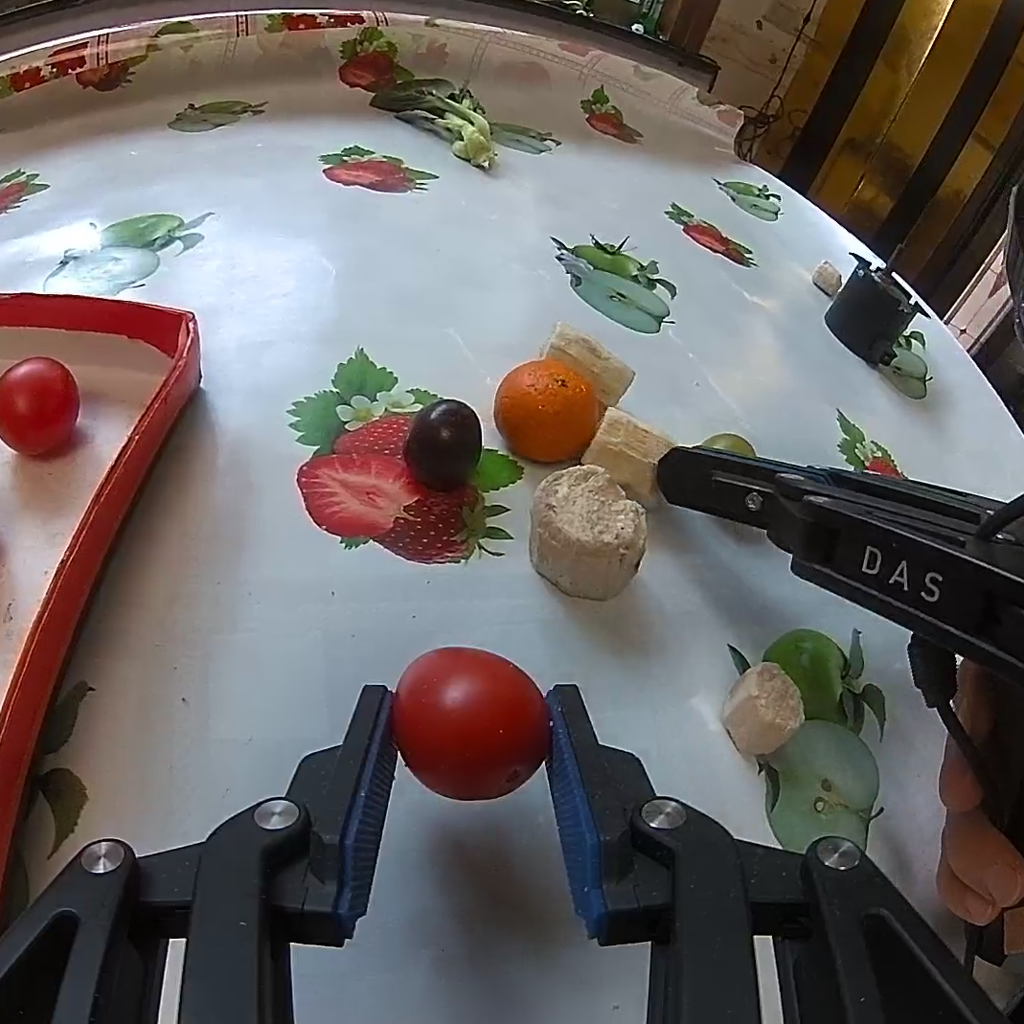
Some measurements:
1. If the orange at <547, 412> were perfectly sharp in this shot, would any blur on the red tomato at <467, 715> come from it being in front of the focus or behind the focus?
In front of the focus
2. Reading the picture upward from its lower edge, which comes last, the red tomato at <467, 715> or the orange at <547, 412>?
The orange
